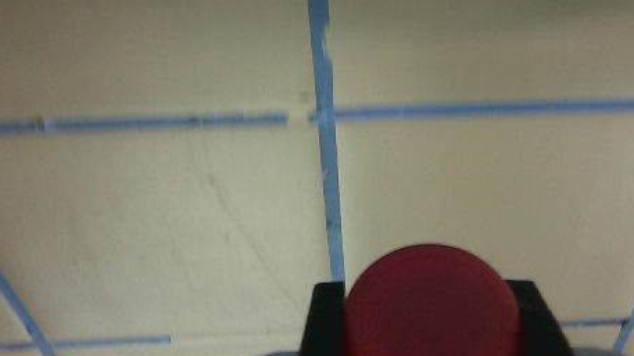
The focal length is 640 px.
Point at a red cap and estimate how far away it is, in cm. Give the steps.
Position in the image: (432, 317)
Edge pixels: (344, 331), (519, 331)
Size in pixels = 519 - 344 = 175 px
Actual size ~ 3.4 cm
Distance from the camera = focal length * actual size / size in pixels = 640 * 3.4 / 175 = 12.4 cm
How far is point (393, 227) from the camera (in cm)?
43.6
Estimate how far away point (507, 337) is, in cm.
12.4
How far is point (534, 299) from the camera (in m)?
0.14
